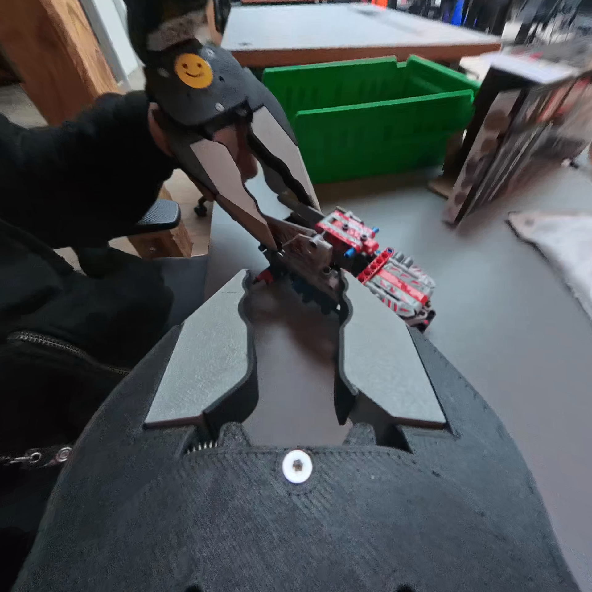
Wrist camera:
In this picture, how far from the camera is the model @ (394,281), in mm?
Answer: Maybe 176 millimeters.
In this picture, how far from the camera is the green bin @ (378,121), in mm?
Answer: Maybe 329 millimeters.
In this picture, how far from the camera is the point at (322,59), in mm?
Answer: Maybe 648 millimeters.
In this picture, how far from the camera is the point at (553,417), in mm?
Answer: Maybe 190 millimeters.
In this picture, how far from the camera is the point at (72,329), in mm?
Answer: Maybe 201 millimeters.
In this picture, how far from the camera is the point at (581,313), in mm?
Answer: Maybe 245 millimeters.
